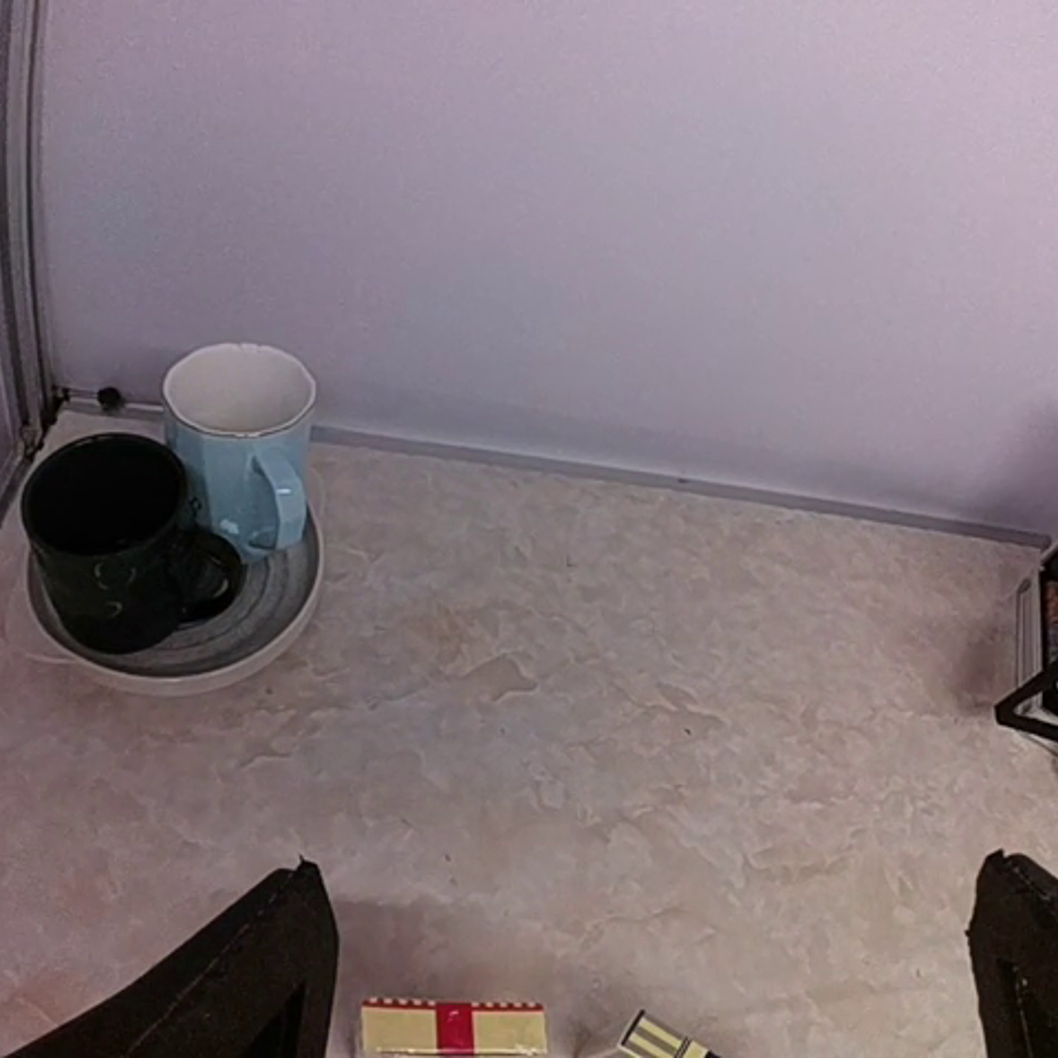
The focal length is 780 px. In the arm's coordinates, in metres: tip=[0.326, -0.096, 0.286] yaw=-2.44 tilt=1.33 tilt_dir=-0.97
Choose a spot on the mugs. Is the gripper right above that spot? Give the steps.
Mugs: pixel (120, 519)
Spot straight below the gripper: below the picture
Offset right in the picture ≈ -0.220 m
Offset up in the picture ≈ 0.245 m
Picture right, in the arm's axes = (cos(yaw), sin(yaw)) = (cos(-2.44), sin(-2.44)) = (-0.764, -0.645)
Picture up, in the arm's axes = (-sin(yaw), cos(yaw)) = (0.645, -0.764)
Move = offset right · picture right + offset up · picture up = -0.220 · (-0.764, -0.645) + 0.245 · (0.645, -0.764) = (0.326, -0.045) m
Goal = tip + move = (0.326, -0.096) + (0.326, -0.045) = (0.652, -0.141) m
Distance to move = √(0.326² + (-0.045)²) = 0.329 m
Lined up (within 0.02 m)? 0.329 ≥ 0.02, so no
